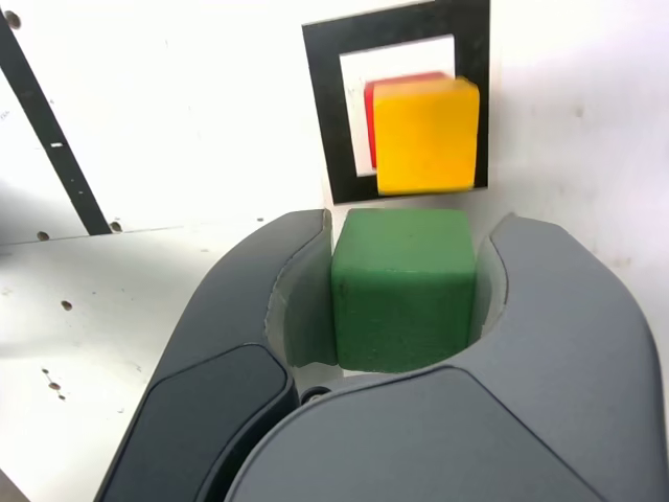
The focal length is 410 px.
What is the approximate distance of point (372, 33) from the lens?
8.60 inches

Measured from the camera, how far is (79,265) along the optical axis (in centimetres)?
32.3

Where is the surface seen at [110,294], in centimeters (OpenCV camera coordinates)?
(-18.2, 3.5, 33.5)

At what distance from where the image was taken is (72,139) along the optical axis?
26.9 cm

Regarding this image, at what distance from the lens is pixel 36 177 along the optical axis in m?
0.287

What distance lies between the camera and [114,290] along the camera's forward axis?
0.332m

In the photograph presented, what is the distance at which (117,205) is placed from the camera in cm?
29.1

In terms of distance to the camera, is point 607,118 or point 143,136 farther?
point 143,136

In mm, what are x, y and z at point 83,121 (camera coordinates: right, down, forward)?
(-161, -84, 262)

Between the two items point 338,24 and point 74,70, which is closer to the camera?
point 338,24

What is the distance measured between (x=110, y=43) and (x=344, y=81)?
5.47 inches

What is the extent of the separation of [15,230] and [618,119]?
16.46 inches

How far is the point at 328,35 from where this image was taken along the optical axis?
0.724ft

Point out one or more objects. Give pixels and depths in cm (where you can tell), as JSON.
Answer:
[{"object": "yellow cube", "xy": [428, 137], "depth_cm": 16.3}, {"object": "green cube", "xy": [402, 288], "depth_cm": 11.1}, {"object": "white table", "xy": [189, 116], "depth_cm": 25.2}, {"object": "black strip", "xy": [47, 130], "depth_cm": 26.8}, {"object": "red cube", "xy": [370, 113]}]

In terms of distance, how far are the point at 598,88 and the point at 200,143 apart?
233 mm

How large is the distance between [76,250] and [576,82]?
1.171ft

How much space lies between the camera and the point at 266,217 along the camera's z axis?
0.923 feet
